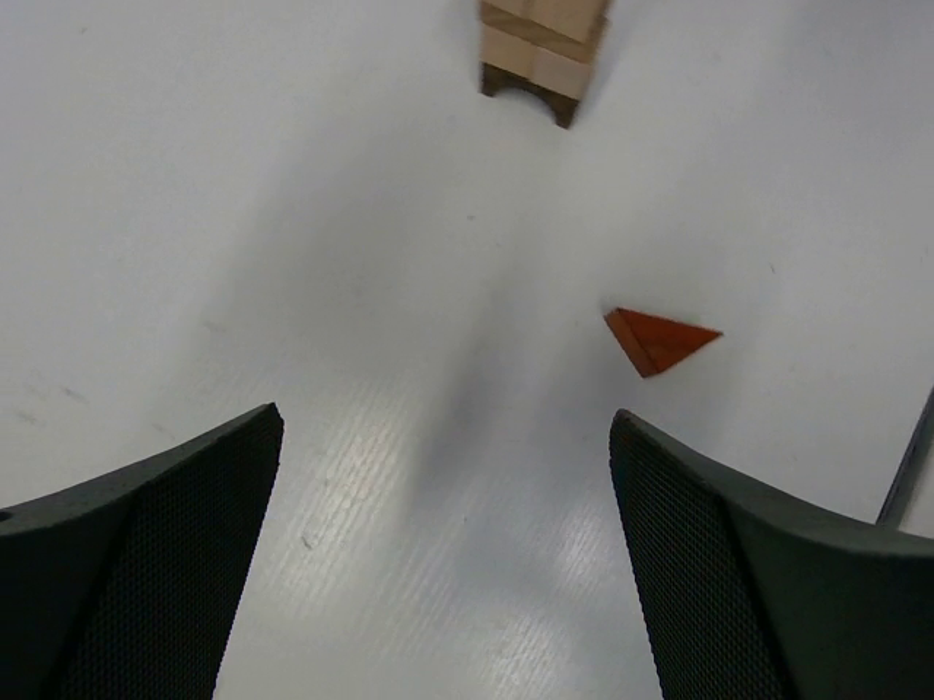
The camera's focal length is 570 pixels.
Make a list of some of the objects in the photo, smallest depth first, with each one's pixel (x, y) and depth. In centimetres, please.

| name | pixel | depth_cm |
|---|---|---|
| wooden block | [511, 24] | 27.7 |
| wooden block | [499, 48] | 29.8 |
| wooden block | [555, 72] | 29.9 |
| red triangular block | [654, 344] | 30.5 |
| wooden block | [495, 79] | 32.5 |

